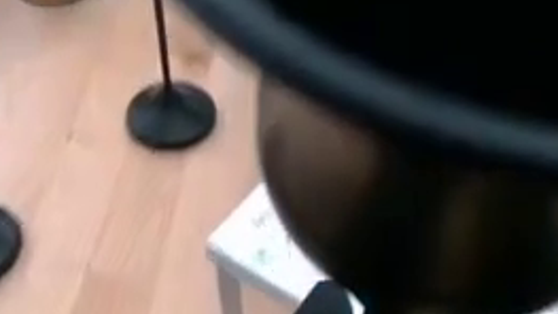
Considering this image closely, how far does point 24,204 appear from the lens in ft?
1.56

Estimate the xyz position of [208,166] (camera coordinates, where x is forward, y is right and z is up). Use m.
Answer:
(0.501, -0.050, -0.008)

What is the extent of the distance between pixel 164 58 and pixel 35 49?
0.510ft

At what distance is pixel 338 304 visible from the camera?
94 millimetres

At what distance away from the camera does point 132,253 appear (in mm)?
450

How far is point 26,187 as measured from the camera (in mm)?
486

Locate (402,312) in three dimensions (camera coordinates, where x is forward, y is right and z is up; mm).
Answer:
(70, 13, -16)

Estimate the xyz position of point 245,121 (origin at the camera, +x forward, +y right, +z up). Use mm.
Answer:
(531, -25, 26)

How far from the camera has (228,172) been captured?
49.7 cm

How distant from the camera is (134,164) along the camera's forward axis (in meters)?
0.50

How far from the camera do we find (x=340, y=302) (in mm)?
95

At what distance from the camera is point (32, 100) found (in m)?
0.54

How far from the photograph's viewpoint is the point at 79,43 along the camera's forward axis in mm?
588
